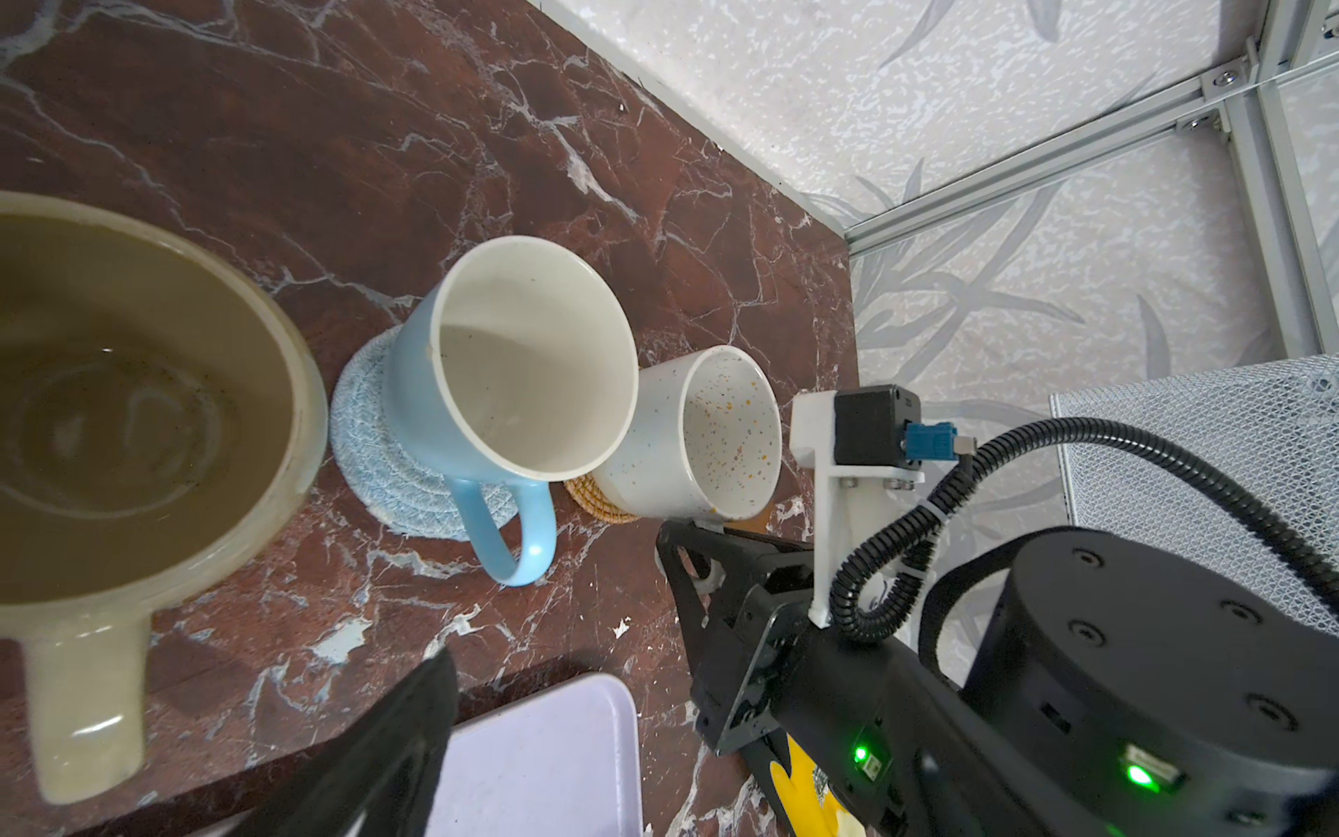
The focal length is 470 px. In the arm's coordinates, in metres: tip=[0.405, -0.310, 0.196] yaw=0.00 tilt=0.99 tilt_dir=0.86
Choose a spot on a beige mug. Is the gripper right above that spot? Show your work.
Beige mug: pixel (164, 393)
Spot straight below the gripper: (387, 601)
Offset right in the image ~ -0.085 m
Offset up in the image ~ 0.076 m
Image right, in the arm's axes = (cos(yaw), sin(yaw)) = (cos(0.00), sin(0.00)) = (1.000, 0.000)
Image up, in the arm's axes = (-sin(yaw), cos(yaw)) = (0.000, 1.000)
Move = offset right * image right + offset up * image up = -0.085 * (1.000, 0.000) + 0.076 * (0.000, 1.000) = (-0.085, 0.076) m
Target = tip + move = (0.405, -0.310) + (-0.085, 0.076) = (0.320, -0.234) m
Length of the move = sqrt((-0.085)**2 + 0.076**2) = 0.114 m
Lined up (within 0.02 m)? 0.114 >= 0.02, so no
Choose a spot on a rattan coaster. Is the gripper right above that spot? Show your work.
Rattan coaster: pixel (611, 513)
Spot straight below the gripper: (387, 601)
Offset right in the image ~ 0.125 m
Offset up in the image ~ 0.040 m
Image right, in the arm's axes = (cos(yaw), sin(yaw)) = (cos(0.00), sin(0.00)) = (1.000, 0.000)
Image up, in the arm's axes = (-sin(yaw), cos(yaw)) = (0.000, 1.000)
Move = offset right * image right + offset up * image up = 0.125 * (1.000, 0.000) + 0.040 * (0.000, 1.000) = (0.125, 0.040) m
Target = tip + move = (0.405, -0.310) + (0.125, 0.040) = (0.530, -0.270) m
Length of the move = sqrt(0.125**2 + 0.040**2) = 0.131 m
Lined up (within 0.02 m)? 0.131 >= 0.02, so no
